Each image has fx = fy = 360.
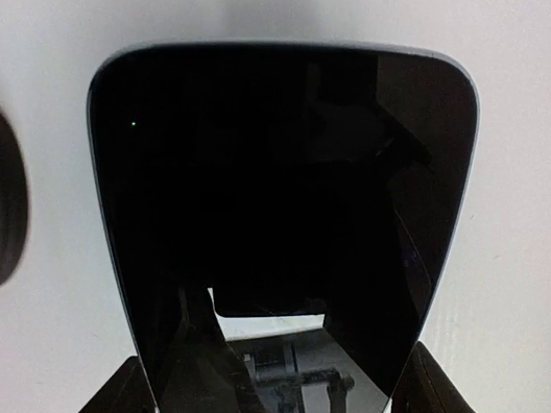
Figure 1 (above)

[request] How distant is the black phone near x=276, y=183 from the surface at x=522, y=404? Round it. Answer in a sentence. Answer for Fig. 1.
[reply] The direct distance between the surface at x=522, y=404 and the black phone near x=276, y=183 works out to 0.21 m.
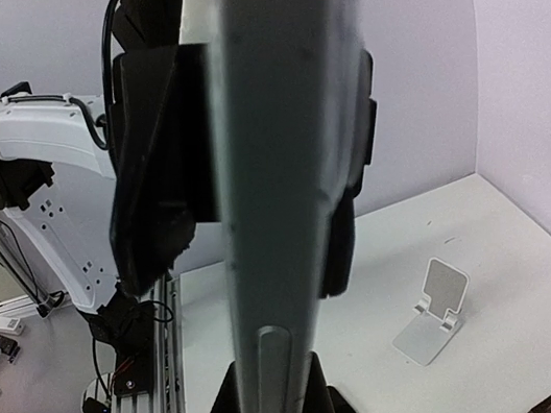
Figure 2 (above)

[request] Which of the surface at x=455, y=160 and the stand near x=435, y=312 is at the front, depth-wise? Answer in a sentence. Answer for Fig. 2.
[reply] Between the surface at x=455, y=160 and the stand near x=435, y=312, the one closer to the camera is the stand near x=435, y=312.
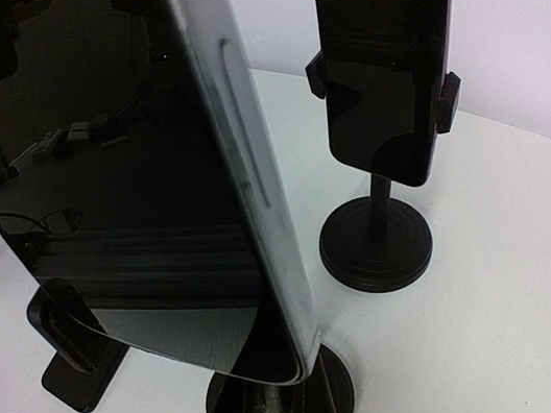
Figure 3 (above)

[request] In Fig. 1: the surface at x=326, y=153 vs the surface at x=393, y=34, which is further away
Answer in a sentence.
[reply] Out of the surface at x=326, y=153 and the surface at x=393, y=34, the one further from the camera is the surface at x=393, y=34.
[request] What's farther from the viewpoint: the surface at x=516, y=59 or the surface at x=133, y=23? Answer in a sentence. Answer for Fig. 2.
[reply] Measured from the camera, the farther of the surface at x=516, y=59 and the surface at x=133, y=23 is the surface at x=516, y=59.
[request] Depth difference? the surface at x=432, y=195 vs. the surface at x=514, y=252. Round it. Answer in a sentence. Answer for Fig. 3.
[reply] Behind the surface at x=514, y=252, at a greater camera distance, sits the surface at x=432, y=195, by 0.08 m.
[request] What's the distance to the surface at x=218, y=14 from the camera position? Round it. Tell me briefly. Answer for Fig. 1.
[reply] The scene depth at the surface at x=218, y=14 is 0.14 m.
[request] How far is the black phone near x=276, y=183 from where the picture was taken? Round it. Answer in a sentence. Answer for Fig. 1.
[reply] The black phone near x=276, y=183 has a depth from the camera of 0.06 m.
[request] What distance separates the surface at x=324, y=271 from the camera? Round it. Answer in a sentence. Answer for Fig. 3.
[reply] The estimated depth of the surface at x=324, y=271 from the camera is 0.33 m.
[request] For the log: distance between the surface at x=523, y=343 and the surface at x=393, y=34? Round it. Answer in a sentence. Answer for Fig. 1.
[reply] The direct distance between the surface at x=523, y=343 and the surface at x=393, y=34 works out to 0.17 m.
